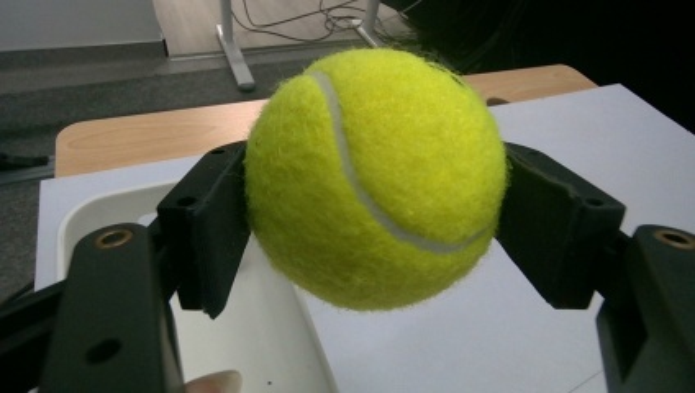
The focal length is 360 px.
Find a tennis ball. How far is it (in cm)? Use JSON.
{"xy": [374, 162], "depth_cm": 7.3}
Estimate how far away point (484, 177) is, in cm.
8.0
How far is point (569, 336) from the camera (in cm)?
27.9
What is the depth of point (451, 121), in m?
0.078
